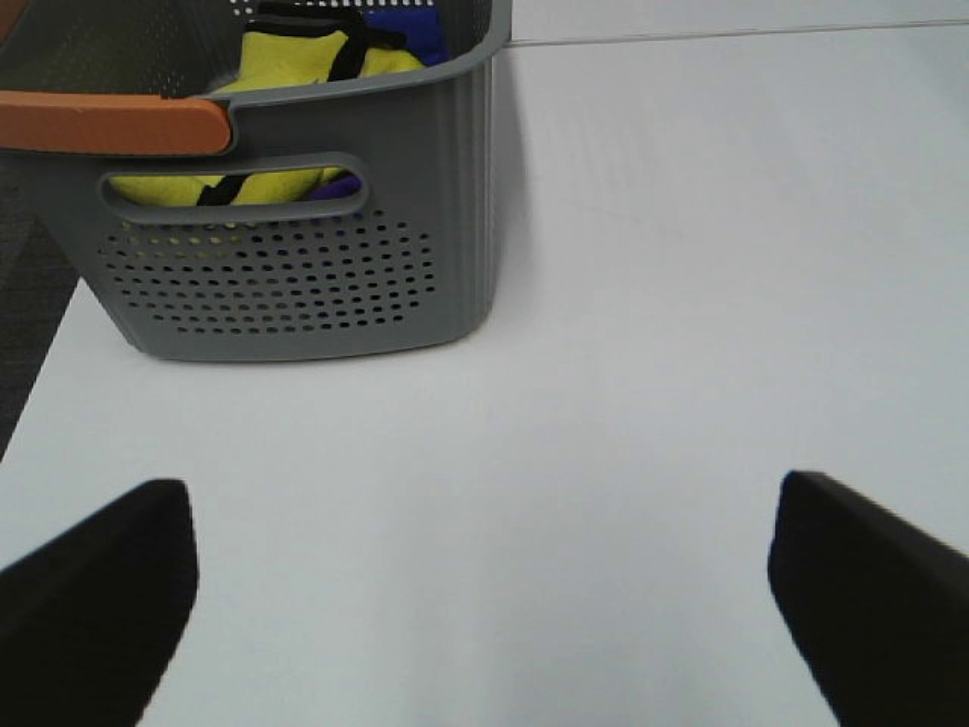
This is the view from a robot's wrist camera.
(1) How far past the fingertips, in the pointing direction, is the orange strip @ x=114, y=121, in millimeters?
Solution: 202 millimeters
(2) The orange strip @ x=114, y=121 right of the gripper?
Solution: No
